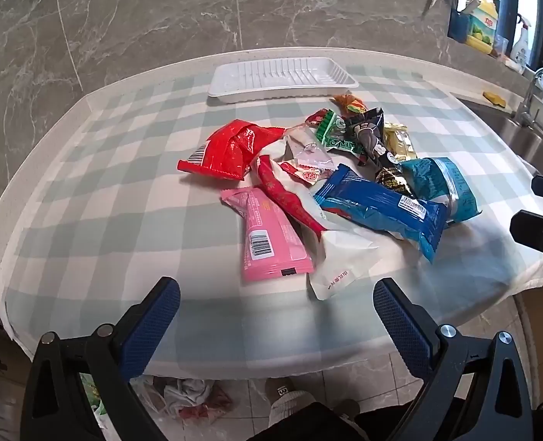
Q: distance from camera to the spot at pixel x=373, y=267 (cm)? No need to be exact.
A: 18 centimetres
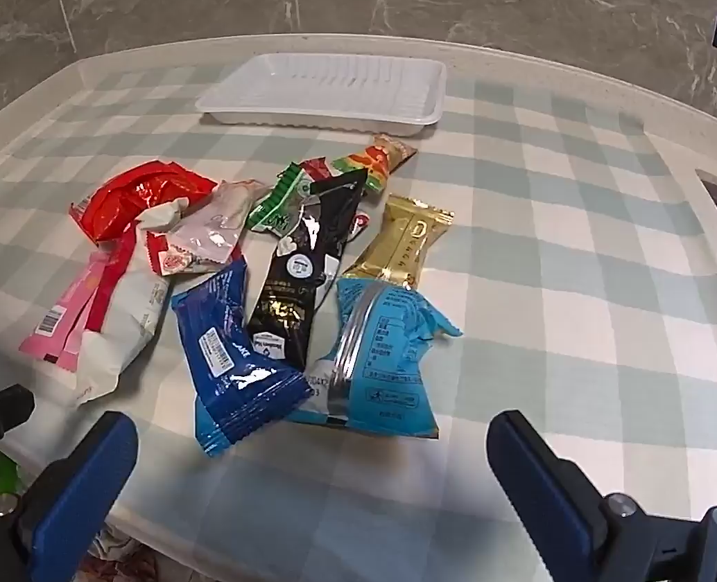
Q: distance from camera to the spot at pixel x=176, y=57 (cm)? No need to be exact.
A: 58 centimetres
